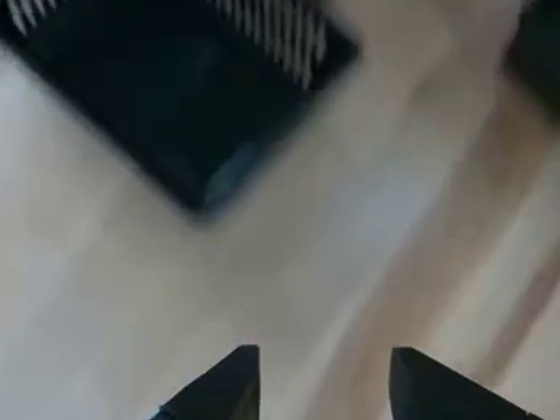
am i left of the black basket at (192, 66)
No
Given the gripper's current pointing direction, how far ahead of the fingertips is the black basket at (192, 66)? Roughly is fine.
Around 8 inches forward.
